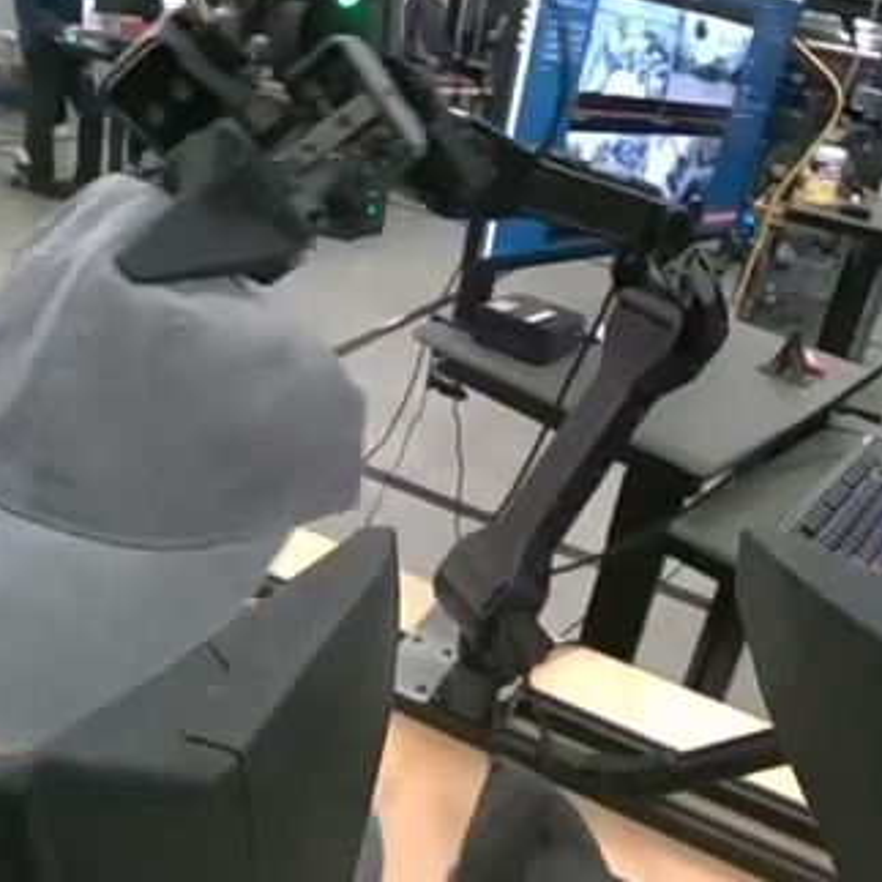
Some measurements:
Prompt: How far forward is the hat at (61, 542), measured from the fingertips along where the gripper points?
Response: about 0.16 m

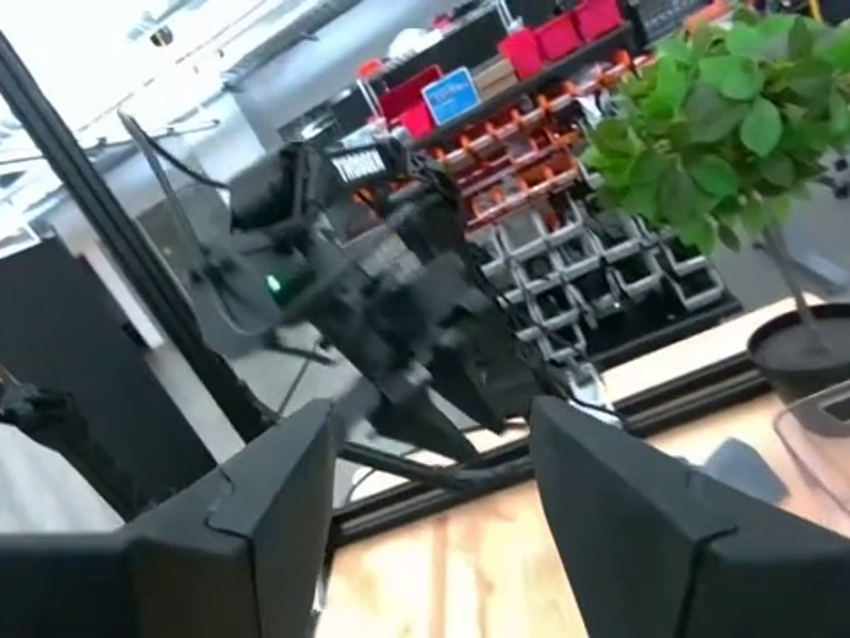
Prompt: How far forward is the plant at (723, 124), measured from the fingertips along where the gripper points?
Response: about 0.36 m

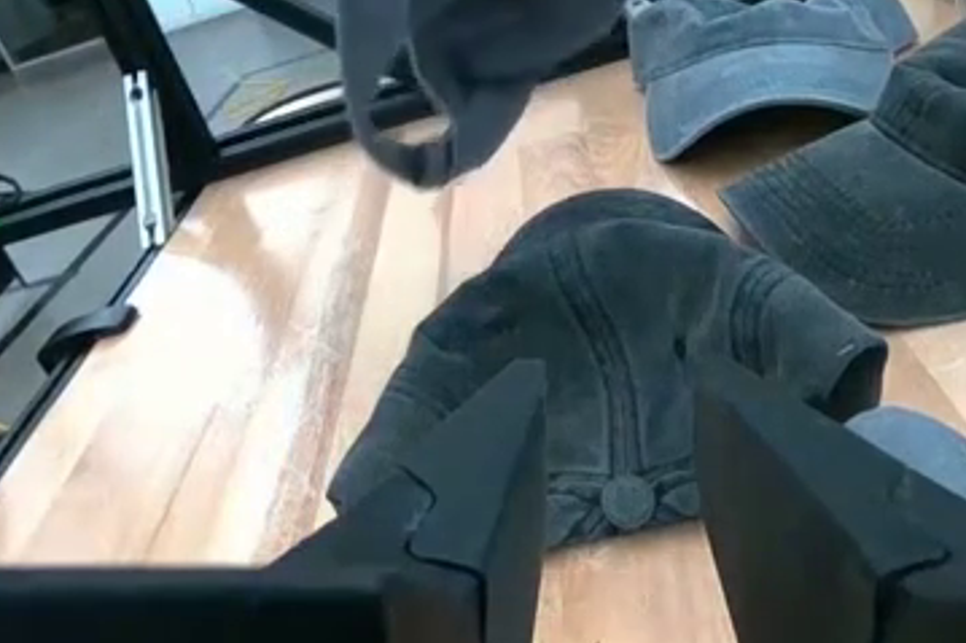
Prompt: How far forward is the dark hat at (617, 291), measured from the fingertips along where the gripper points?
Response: about 0.21 m

